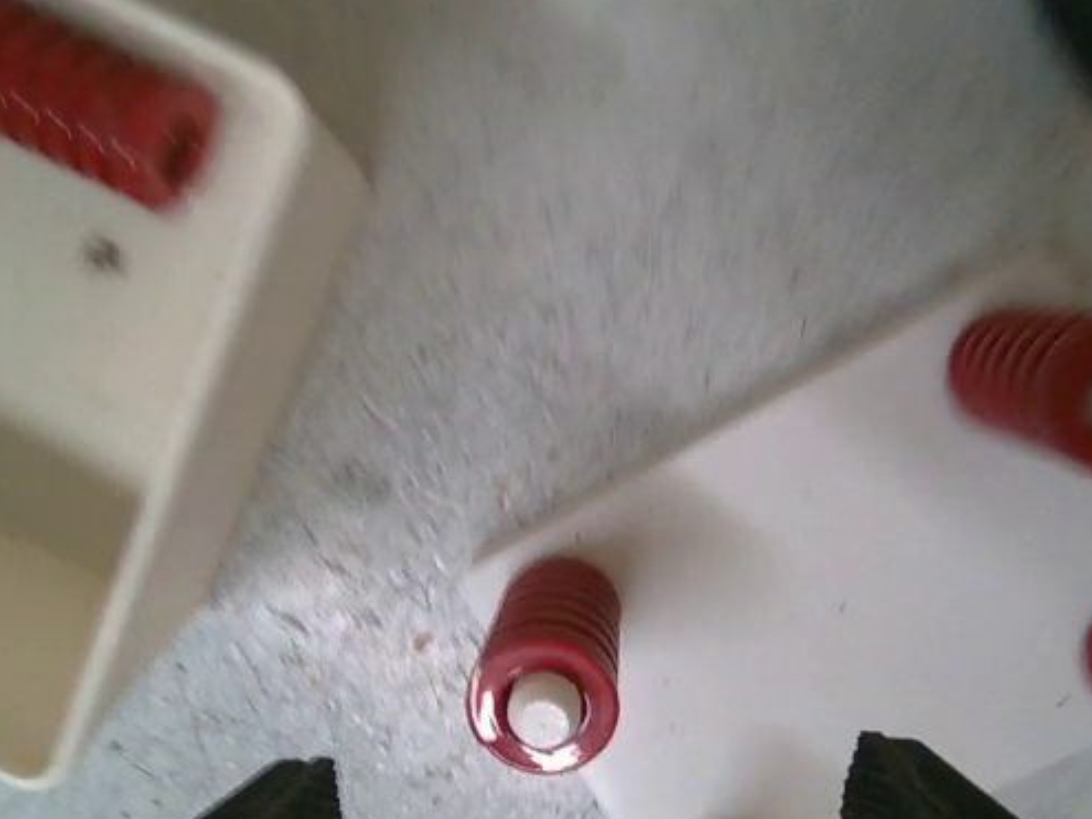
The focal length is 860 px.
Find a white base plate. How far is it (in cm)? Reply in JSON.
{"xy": [846, 564], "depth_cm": 22.5}
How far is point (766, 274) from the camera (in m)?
0.21
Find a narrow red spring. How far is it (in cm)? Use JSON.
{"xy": [7, 67], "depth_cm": 17.3}
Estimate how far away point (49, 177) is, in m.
0.21
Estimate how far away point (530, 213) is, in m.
0.21
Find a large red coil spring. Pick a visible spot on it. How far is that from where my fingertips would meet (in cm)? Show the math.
Where the fingertips would meet: pixel (579, 788), depth ≈ 9.6 cm
Large red coil spring: pixel (561, 608), depth ≈ 18.6 cm
Forward = object depth − fingertip depth = 18.6 − 9.6 = 9.0 cm
Right of the fingertips ≈ -0.3 cm
Down from the fingertips ≈ -0.8 cm
Distance = √(forward² + right² + down²) = √(9.0² + (-0.3)² + (-0.8)²) = 9.0 cm
